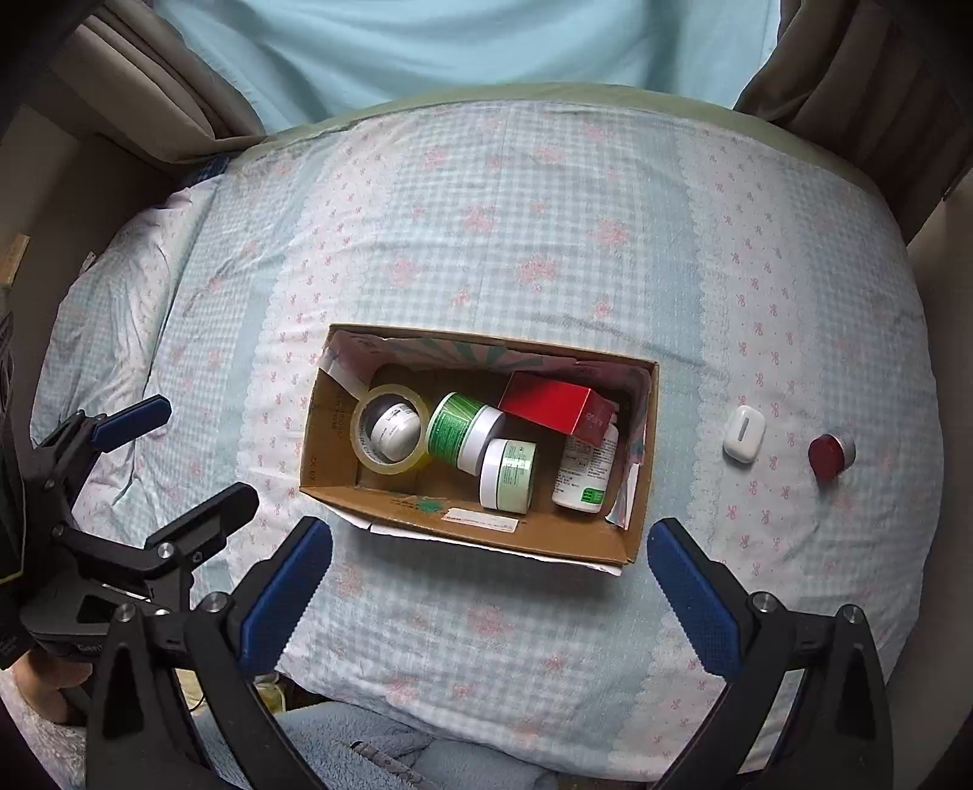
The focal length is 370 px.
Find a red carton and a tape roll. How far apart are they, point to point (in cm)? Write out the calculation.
Red carton: pixel (572, 409), depth: about 29.7 cm
Tape roll: pixel (383, 396), depth: about 38.3 cm
Gap across the image: about 17.9 cm
Depth gap = 38.3 - 29.7 = 8.6 cm
Distance = sqrt(gap across the image^2 + depth gap^2) = sqrt(17.9^2 + 8.6^2) = 19.9 cm
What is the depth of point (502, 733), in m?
0.33
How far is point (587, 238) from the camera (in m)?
0.40
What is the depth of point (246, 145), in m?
0.63
